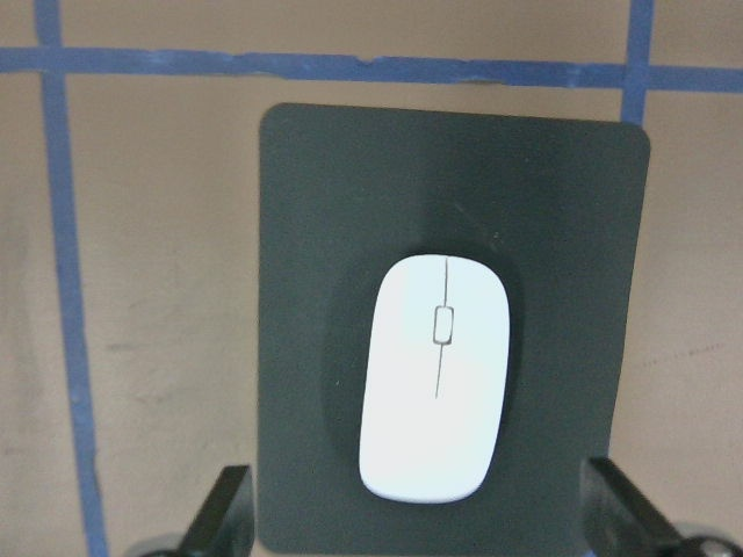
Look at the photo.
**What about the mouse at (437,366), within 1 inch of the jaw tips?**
no

